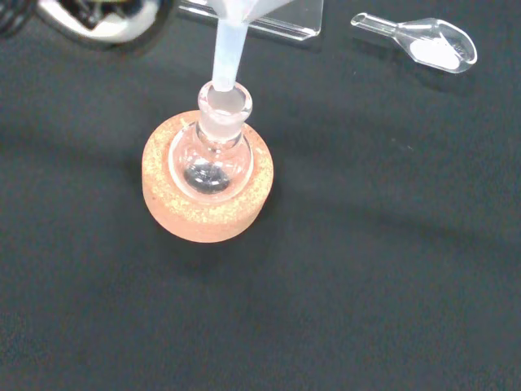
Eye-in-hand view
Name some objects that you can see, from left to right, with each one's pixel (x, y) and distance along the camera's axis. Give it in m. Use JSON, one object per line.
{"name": "cork ring stand", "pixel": [190, 219], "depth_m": 0.281}
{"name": "clear glass flask", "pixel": [211, 160], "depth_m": 0.278}
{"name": "clear plastic tray", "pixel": [300, 20], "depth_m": 0.404}
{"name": "glass weighing scoop", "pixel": [439, 44], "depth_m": 0.415}

